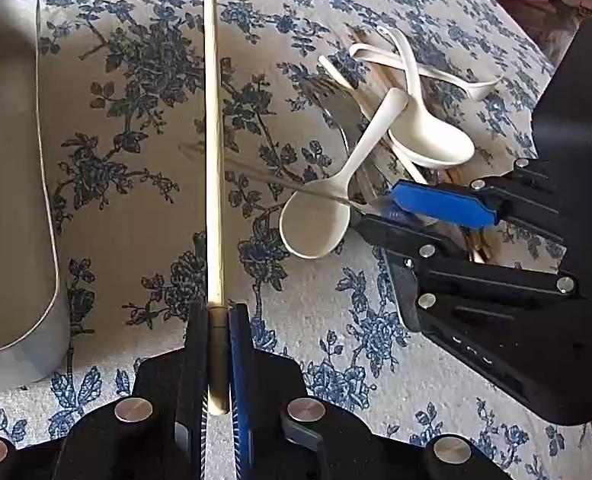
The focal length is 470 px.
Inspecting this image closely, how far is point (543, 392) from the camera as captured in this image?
128 mm

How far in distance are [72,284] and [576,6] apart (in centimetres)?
182.5

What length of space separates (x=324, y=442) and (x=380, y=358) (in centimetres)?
15.0

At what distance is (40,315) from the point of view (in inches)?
6.80

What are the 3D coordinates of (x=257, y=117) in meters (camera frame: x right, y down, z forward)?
(-0.021, -0.072, 0.268)

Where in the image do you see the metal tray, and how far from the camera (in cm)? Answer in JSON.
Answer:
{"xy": [37, 157], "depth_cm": 20.6}

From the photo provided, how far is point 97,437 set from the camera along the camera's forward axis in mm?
68

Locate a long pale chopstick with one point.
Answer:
(212, 111)

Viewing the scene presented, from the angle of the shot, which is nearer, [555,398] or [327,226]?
[555,398]

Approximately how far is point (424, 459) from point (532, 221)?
160 mm

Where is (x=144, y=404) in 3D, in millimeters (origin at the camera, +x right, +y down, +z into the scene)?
(-27, 31, 79)

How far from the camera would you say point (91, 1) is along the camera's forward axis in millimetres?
276

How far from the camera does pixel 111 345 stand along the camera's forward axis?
0.178 meters

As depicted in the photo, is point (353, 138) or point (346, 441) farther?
point (353, 138)

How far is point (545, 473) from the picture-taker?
0.215 m

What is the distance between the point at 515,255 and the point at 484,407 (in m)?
0.107

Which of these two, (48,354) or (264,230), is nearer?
(48,354)

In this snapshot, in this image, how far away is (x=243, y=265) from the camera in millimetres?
217

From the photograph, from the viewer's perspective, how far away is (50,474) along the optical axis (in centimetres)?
6.6
